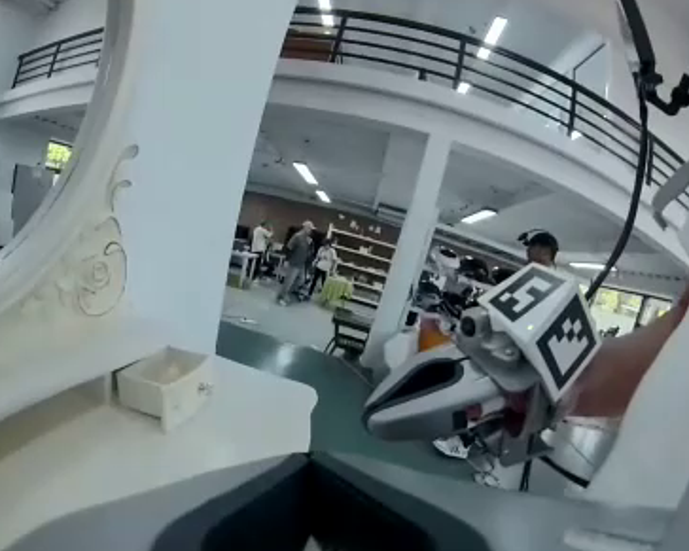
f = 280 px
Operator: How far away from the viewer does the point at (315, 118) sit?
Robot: Approximately 9.5 ft.
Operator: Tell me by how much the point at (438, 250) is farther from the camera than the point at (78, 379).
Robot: That's about 8.8 ft.
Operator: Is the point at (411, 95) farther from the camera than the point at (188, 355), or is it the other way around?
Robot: I'd go with the point at (411, 95).
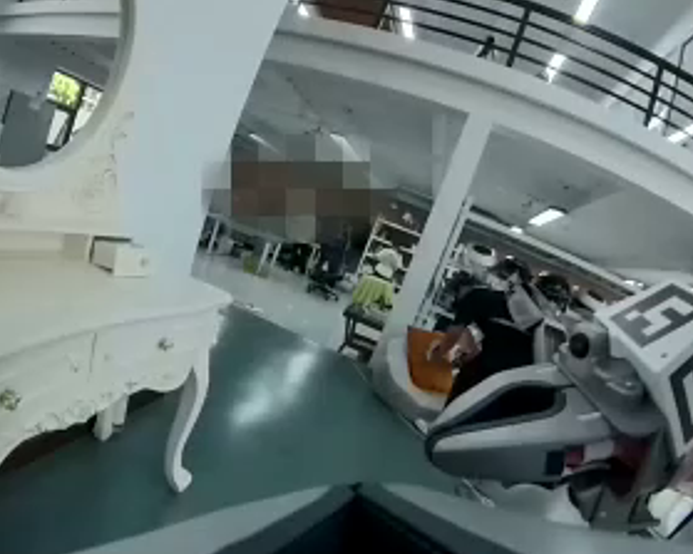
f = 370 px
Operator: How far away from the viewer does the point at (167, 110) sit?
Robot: Approximately 3.7 ft.
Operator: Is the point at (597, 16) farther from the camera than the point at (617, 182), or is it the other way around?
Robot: I'd go with the point at (597, 16).
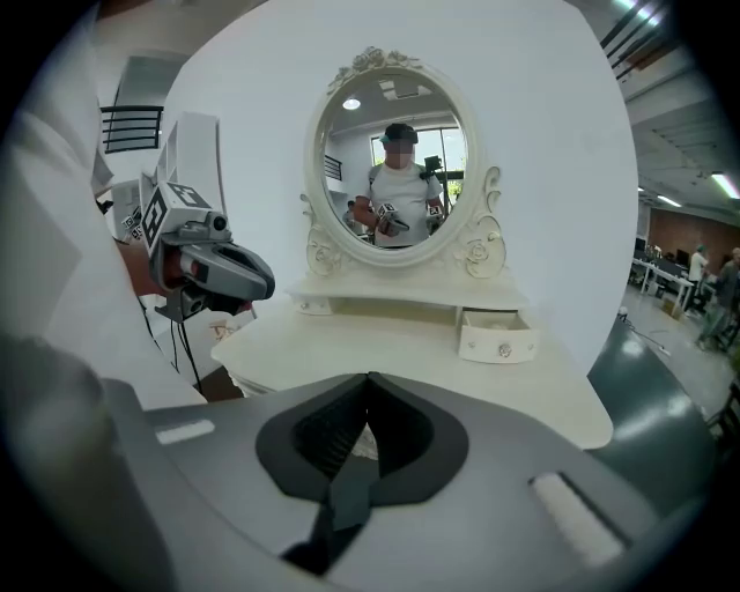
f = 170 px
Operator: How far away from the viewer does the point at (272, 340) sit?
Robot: Approximately 1.6 ft.
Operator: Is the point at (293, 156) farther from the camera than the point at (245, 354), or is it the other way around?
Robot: I'd go with the point at (293, 156).
